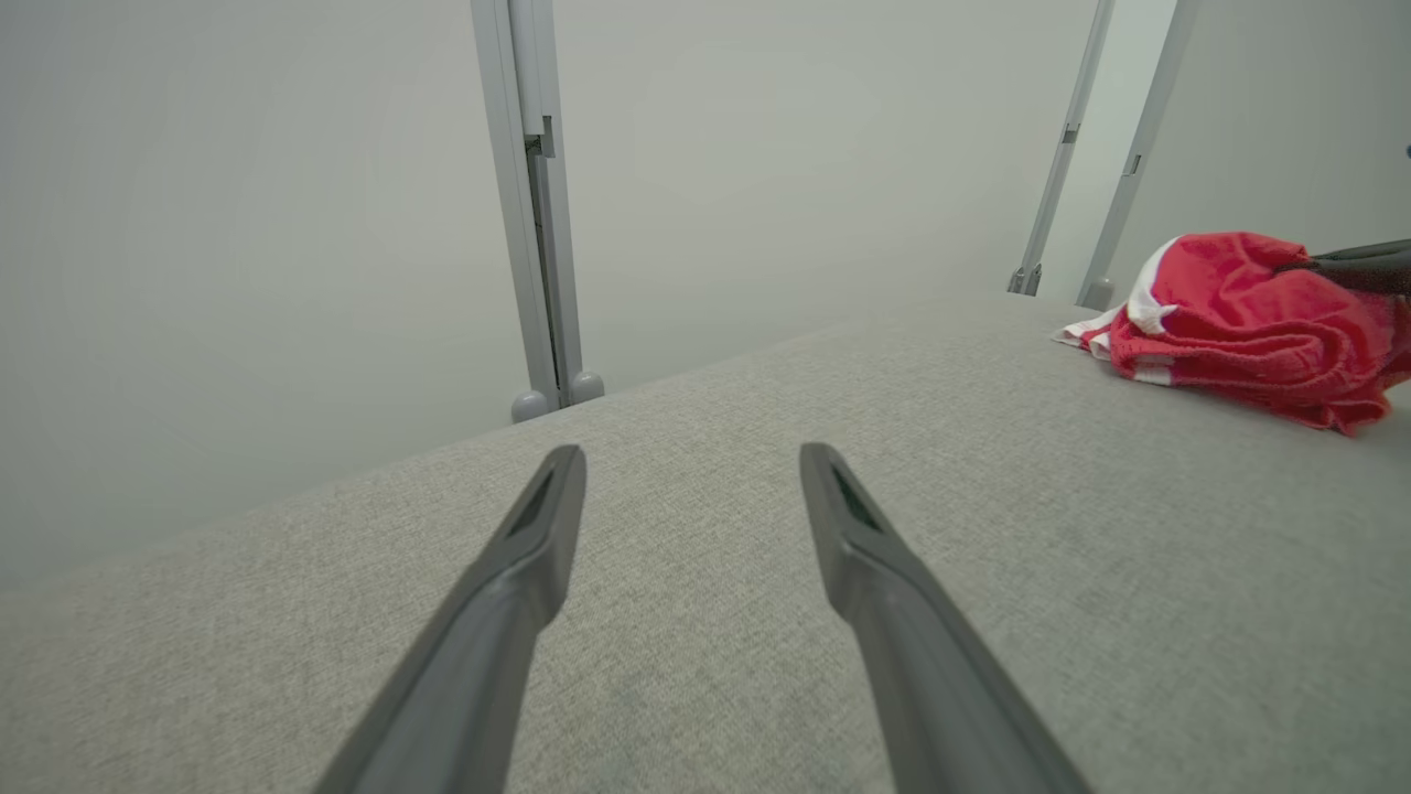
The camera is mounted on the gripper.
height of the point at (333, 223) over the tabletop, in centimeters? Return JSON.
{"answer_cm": 6.2}
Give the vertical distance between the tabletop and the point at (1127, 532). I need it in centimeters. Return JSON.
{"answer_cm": 0.0}
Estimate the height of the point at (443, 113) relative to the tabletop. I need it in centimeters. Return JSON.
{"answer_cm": 13.9}
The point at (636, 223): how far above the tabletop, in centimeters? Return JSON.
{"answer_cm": 3.6}
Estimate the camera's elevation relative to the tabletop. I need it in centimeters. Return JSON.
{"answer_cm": 13.7}
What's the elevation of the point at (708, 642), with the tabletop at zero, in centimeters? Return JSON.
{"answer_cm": 0.0}
